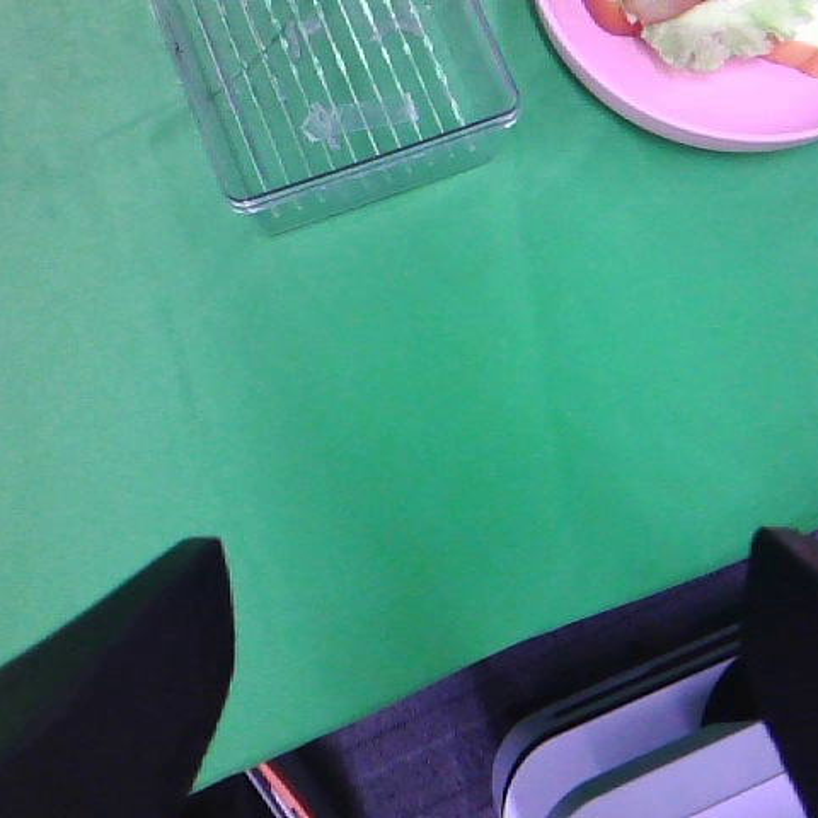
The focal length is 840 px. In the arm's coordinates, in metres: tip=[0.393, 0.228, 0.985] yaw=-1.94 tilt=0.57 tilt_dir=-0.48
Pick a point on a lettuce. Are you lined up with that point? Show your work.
Lettuce: pixel (714, 33)
Going straight down, the gripper lands at: (430, 559)
Error right in the image ≈ 0.132 m
Error up in the image ≈ 0.249 m
Image right, in the arm's axes = (cos(yaw), sin(yaw)) = (cos(-1.94), sin(-1.94)) = (-0.361, -0.933)
Image up, in the arm's axes = (-sin(yaw), cos(yaw)) = (0.933, -0.361)
Move = error right × image right + error up × image up = 0.132 × (-0.361, -0.933) + 0.249 × (0.933, -0.361) = (0.185, -0.213) m
Goal = tip + move = (0.393, 0.228) + (0.185, -0.213) = (0.578, 0.015) m
Distance to move = √(0.185² + (-0.213)²) = 0.282 m
Lined up (within 0.02 m)? 0.282 ≥ 0.02, so no
